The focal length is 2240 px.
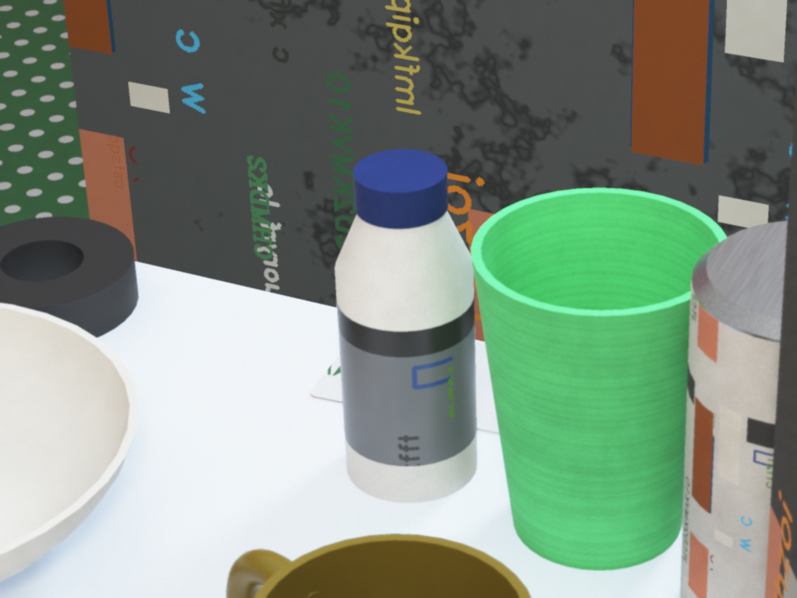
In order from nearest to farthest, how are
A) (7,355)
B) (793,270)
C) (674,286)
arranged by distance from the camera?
(793,270)
(674,286)
(7,355)

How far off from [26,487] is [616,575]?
20.2 centimetres

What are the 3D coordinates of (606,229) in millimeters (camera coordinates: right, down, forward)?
(67, -22, 721)

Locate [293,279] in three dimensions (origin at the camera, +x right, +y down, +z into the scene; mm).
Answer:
(-61, -11, 1310)

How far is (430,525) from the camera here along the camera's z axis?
738 millimetres

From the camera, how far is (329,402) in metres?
0.803

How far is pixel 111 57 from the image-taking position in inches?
50.87

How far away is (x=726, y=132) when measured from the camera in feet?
3.710

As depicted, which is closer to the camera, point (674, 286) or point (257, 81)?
point (674, 286)

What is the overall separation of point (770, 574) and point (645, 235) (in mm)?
143

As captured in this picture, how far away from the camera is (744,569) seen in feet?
2.134

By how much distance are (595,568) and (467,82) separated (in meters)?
0.516

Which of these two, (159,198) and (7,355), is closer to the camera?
(7,355)

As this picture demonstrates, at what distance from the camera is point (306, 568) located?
59.4 centimetres

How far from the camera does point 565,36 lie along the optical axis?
3.764 ft

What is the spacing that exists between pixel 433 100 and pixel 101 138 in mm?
231

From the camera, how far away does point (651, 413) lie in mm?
677

